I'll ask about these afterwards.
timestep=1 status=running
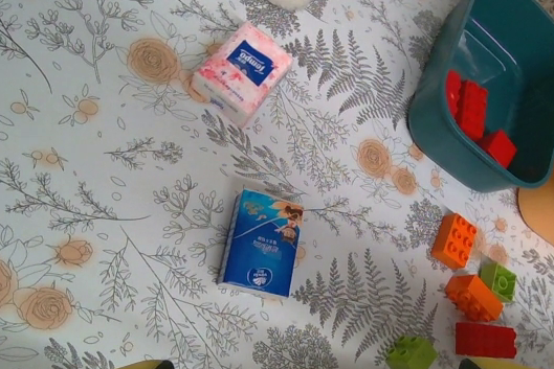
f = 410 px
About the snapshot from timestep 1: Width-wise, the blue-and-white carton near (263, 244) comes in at 5.3 centimetres.
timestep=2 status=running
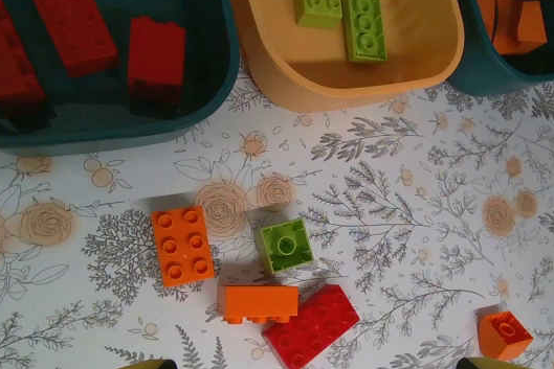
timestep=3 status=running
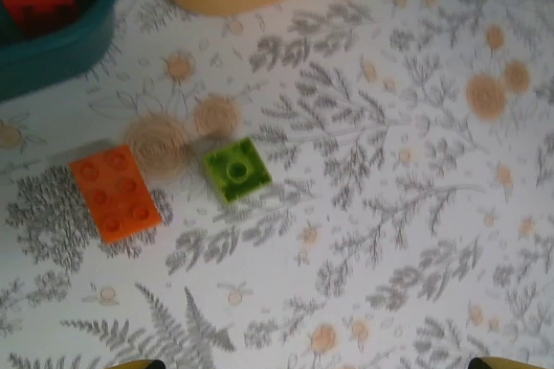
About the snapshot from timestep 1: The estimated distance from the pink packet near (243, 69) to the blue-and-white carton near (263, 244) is 14.3 centimetres.
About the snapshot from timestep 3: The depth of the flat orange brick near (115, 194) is 22.1 centimetres.
